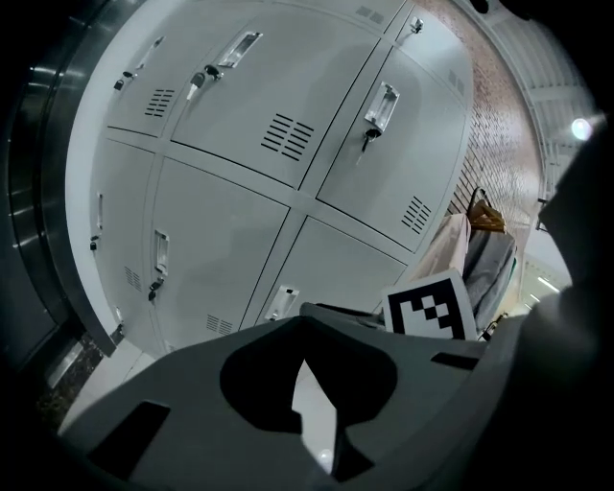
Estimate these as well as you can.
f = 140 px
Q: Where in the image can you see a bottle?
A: Not in view.
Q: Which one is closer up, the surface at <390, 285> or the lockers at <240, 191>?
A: The lockers at <240, 191>.
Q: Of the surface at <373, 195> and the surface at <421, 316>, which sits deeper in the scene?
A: The surface at <373, 195>.
